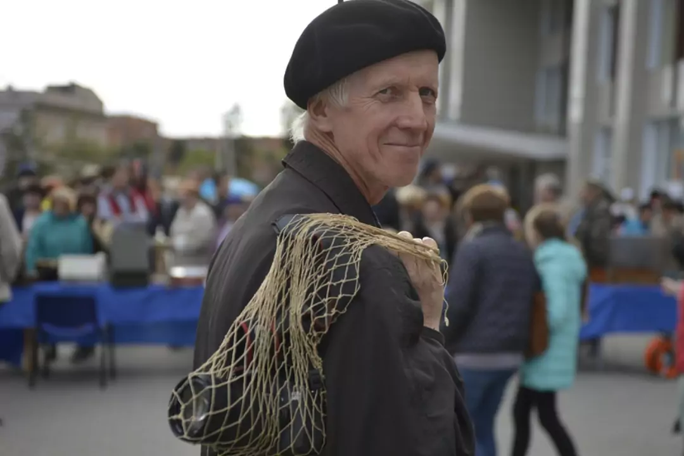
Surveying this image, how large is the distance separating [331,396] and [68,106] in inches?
363

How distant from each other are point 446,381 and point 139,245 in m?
8.02

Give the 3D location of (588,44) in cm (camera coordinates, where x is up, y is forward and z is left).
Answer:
(522, 2655, -703)

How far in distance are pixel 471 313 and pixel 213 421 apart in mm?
3844

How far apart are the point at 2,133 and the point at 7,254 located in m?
2.49

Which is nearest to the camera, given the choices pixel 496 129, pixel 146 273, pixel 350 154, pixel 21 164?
pixel 350 154

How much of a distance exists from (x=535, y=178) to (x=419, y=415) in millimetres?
32000

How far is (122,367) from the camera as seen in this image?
33.4 feet

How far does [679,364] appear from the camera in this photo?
5973 mm

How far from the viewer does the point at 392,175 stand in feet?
5.95

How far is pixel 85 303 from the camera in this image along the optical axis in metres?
9.16

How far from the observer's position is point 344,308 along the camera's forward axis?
1.48 metres

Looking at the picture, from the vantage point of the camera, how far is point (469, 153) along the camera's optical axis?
33562 millimetres

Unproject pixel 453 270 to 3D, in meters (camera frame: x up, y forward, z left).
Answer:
(-0.24, 5.33, -0.64)

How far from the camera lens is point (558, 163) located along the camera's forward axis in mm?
30484

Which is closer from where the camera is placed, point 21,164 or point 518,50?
point 21,164

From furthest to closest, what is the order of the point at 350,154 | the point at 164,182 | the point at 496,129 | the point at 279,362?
the point at 496,129, the point at 164,182, the point at 350,154, the point at 279,362

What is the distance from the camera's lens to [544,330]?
539cm

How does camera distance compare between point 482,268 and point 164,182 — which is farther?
point 164,182

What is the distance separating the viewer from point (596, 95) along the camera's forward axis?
87.0 ft

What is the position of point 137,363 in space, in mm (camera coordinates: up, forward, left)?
(-1513, 10430, 2285)

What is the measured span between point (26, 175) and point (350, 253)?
11.1 metres

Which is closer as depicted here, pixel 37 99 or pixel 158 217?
pixel 37 99
